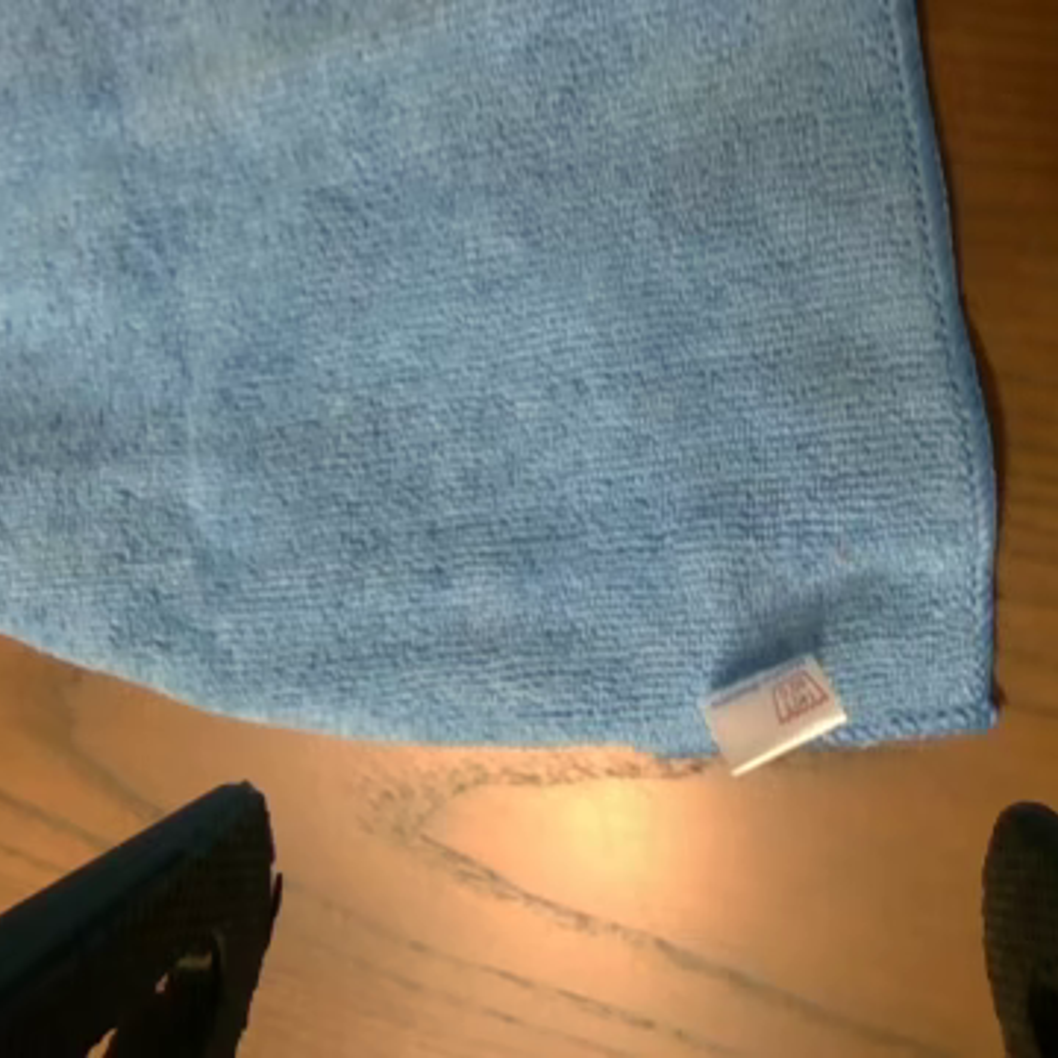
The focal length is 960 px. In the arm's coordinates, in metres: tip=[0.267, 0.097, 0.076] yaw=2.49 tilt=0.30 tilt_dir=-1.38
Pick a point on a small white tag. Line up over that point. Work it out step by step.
Small white tag: pixel (774, 709)
Spot straight below the gripper: (733, 605)
Offset right in the image: about 0.009 m
Offset up in the image: about -0.018 m
Image right, in the arm's axes = (cos(yaw), sin(yaw)) = (cos(2.49), sin(2.49)) = (-0.795, 0.606)
Image up, in the arm's axes = (-sin(yaw), cos(yaw)) = (-0.606, -0.795)
Move = offset right * image right + offset up * image up = 0.009 * (-0.795, 0.606) + (-0.018) * (-0.606, -0.795) = (0.004, 0.020) m
Goal = tip + move = (0.267, 0.097) + (0.004, 0.020) = (0.271, 0.117) m
Length of the move = sqrt(0.004^2 + 0.020^2) = 0.02040 m
Lined up to begin with (within 0.02 m)? 0.02040 >= 0.02, so no
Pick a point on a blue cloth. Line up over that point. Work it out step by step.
Blue cloth: pixel (345, 354)
Spot straight below the gripper: (733, 605)
Offset right in the image: about -0.077 m
Offset up in the image: about 0.045 m
Image right, in the arm's axes = (cos(yaw), sin(yaw)) = (cos(2.49), sin(2.49)) = (-0.795, 0.606)
Image up, in the arm's axes = (-sin(yaw), cos(yaw)) = (-0.606, -0.795)
Move = offset right * image right + offset up * image up = -0.077 * (-0.795, 0.606) + 0.045 * (-0.606, -0.795) = (0.034, -0.082) m
Goal = tip + move = (0.267, 0.097) + (0.034, -0.082) = (0.301, 0.015) m
Length of the move = sqrt(0.034^2 + (-0.082)^2) = 0.089 m
Lined up to begin with (within 0.02 m)? 0.089 >= 0.02, so no
